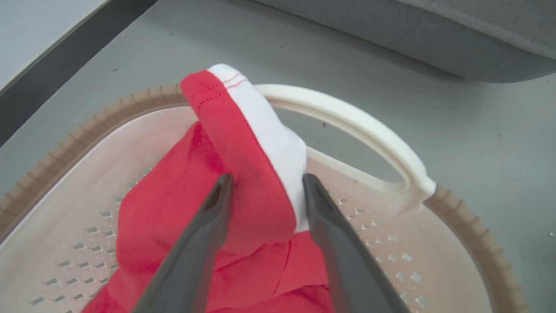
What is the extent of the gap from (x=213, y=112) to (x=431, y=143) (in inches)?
12.39

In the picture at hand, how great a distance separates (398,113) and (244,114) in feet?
0.961

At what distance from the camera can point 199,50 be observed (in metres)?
0.340

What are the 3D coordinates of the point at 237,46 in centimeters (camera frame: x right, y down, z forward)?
(-6.4, -17.4, 34.8)

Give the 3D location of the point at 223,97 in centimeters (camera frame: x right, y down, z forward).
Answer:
(-2.4, -2.5, 9.6)

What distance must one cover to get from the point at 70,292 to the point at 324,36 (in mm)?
422

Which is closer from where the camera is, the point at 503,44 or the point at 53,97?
the point at 503,44

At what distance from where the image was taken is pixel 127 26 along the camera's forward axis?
13.74 inches

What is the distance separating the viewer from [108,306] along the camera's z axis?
15.3 centimetres

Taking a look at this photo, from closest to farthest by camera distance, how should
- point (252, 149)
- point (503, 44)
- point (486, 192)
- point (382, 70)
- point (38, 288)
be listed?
point (252, 149) < point (38, 288) < point (503, 44) < point (486, 192) < point (382, 70)

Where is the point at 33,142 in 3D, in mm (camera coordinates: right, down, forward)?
(-311, -18, 263)

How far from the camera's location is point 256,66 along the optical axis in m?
0.333

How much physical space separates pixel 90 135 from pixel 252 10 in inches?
14.53

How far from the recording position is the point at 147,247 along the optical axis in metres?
0.111

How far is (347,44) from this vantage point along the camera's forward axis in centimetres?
35.9

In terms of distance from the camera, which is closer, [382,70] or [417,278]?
[417,278]

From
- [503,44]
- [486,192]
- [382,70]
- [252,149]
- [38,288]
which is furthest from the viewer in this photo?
[382,70]

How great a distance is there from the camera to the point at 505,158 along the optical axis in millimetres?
307

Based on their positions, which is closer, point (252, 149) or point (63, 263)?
point (252, 149)

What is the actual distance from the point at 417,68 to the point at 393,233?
1.055ft

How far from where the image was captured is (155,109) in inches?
4.83

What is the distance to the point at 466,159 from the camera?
30.1cm

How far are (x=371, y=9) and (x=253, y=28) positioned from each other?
0.638 ft
